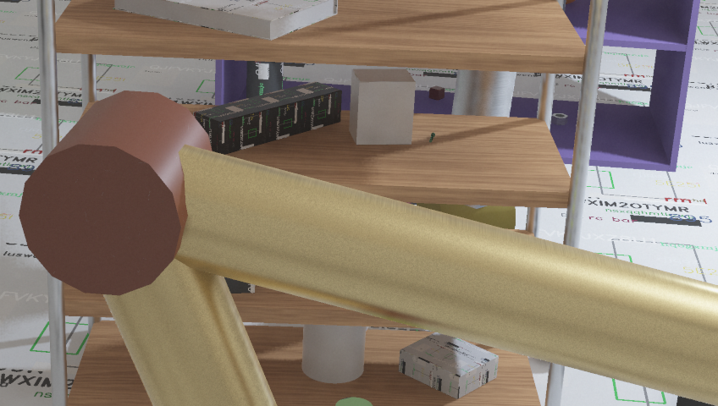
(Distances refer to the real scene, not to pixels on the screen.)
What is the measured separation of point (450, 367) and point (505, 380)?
79mm

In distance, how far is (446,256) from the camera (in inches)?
33.47

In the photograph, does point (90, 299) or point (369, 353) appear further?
point (369, 353)

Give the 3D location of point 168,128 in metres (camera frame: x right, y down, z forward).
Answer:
(-0.118, -0.046, 0.868)

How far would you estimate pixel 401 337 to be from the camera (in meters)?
1.691

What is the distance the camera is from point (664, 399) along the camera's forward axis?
1618 mm

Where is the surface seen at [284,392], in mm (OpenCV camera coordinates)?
(-83, 210, 1557)

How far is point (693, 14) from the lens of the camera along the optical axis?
2.230 meters

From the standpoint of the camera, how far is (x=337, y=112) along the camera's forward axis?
1553 millimetres

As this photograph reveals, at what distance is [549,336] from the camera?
0.856 m

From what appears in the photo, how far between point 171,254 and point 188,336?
67 mm

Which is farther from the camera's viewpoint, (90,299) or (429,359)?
(429,359)

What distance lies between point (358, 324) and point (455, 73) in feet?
4.671

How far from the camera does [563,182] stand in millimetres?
1421

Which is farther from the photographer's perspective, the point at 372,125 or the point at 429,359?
the point at 429,359

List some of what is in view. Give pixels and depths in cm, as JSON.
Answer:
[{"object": "box", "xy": [270, 117], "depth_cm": 147.9}]

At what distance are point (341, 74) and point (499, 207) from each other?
3.478ft

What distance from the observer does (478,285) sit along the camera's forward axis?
33.41 inches
